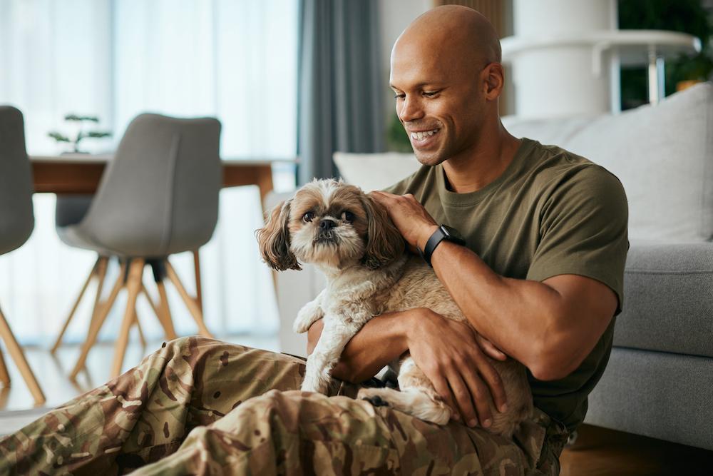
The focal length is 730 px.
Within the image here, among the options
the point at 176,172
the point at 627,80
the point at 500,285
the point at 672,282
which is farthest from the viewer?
the point at 627,80

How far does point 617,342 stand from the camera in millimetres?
2246

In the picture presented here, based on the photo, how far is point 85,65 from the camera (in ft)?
19.1

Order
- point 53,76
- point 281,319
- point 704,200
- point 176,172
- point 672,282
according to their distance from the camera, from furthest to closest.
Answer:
point 53,76
point 176,172
point 281,319
point 704,200
point 672,282

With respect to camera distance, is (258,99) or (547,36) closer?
(547,36)

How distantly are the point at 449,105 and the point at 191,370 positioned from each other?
0.80 meters

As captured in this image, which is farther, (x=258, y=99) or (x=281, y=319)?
(x=258, y=99)

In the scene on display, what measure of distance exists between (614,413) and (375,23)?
16.7ft

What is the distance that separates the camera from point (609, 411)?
2271mm

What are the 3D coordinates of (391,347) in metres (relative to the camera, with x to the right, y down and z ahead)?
(0.07, 0.23, 1.53)

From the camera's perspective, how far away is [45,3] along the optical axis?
569cm

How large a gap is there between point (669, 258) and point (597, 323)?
82 centimetres

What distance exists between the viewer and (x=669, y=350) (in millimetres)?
2078

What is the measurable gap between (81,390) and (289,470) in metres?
2.91

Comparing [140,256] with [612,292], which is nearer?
[612,292]

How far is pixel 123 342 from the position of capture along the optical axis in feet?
12.7

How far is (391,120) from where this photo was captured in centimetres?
671

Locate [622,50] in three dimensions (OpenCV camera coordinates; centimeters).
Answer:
(177, -125, 488)

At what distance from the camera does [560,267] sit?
54.5 inches

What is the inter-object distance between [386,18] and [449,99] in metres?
5.47

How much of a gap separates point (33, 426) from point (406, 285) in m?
0.82

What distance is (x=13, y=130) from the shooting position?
3.39 metres

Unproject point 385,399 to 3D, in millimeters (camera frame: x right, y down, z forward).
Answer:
(53, 296, 1345)
